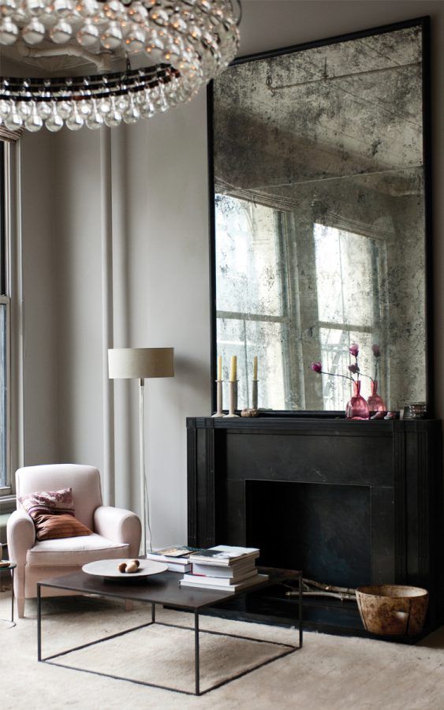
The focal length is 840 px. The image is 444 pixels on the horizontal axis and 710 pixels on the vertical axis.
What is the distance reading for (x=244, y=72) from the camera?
5277 mm

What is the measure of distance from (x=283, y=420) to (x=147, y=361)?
939mm

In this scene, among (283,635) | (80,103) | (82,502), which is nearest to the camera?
(80,103)

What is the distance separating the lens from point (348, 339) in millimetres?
4898

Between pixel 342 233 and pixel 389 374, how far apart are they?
87 cm

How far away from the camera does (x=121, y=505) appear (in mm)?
5902

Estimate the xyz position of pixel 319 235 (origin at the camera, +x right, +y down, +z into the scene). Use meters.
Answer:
(0.58, -0.71, 5.00)

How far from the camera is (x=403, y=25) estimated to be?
4.71 m

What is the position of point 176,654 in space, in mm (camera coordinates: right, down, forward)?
(-218, 1425, 4004)

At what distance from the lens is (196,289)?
5.50 meters

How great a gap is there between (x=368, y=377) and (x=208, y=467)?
113 cm

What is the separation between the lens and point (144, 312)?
19.1 feet

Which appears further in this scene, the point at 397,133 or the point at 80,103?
the point at 397,133

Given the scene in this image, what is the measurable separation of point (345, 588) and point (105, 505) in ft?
5.98

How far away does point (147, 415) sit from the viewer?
571 cm

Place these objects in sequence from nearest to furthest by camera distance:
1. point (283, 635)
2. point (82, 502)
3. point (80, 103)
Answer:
point (80, 103), point (283, 635), point (82, 502)

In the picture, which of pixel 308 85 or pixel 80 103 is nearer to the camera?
pixel 80 103

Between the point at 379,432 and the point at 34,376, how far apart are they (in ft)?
8.81

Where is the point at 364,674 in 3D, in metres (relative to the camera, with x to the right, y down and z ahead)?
(0.63, 1.40, 3.70)

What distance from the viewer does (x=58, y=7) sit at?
7.89 feet

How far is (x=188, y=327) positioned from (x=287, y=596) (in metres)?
1.80

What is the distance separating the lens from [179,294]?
5.57 metres
